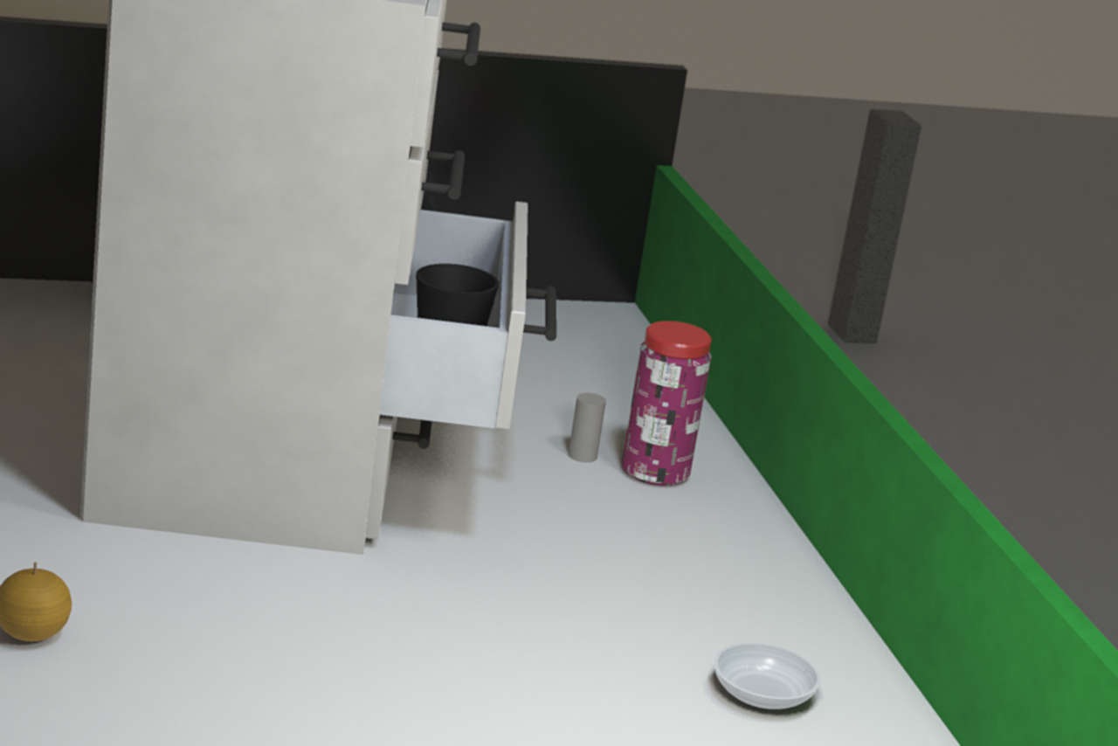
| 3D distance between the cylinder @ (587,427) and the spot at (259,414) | 41cm |
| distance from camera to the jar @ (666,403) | 209cm |
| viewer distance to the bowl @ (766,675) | 180cm |
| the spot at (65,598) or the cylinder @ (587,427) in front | the spot at (65,598) |
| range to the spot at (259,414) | 186cm |
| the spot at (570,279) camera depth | 258cm |
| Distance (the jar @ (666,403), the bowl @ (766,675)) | 38cm |
